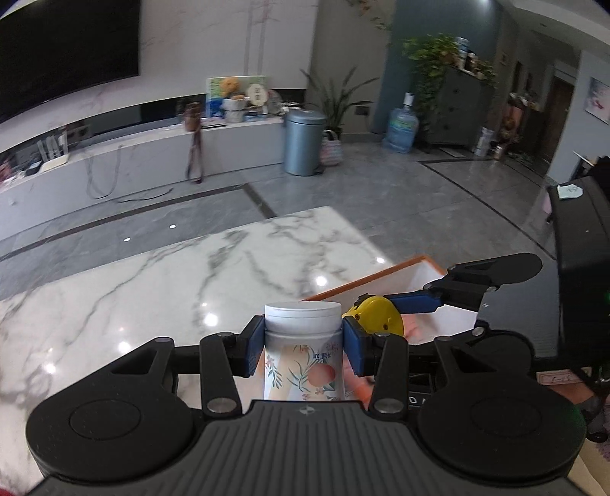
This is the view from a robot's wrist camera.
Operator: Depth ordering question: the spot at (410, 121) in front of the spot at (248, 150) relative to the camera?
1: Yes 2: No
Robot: 2: No
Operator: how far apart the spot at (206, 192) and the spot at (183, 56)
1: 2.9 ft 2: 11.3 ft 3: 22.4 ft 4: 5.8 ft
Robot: 1: 2.9 ft
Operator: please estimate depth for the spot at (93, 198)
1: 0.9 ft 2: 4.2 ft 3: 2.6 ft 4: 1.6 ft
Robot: 2: 4.2 ft
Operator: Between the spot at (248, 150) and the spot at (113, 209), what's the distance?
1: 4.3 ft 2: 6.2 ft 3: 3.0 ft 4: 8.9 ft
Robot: 3: 3.0 ft
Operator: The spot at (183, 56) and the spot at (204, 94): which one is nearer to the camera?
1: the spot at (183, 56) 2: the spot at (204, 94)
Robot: 1: the spot at (183, 56)
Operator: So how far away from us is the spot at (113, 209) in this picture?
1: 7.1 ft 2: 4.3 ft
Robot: 2: 4.3 ft
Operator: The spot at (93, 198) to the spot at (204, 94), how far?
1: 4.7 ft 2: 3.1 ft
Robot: 2: 3.1 ft
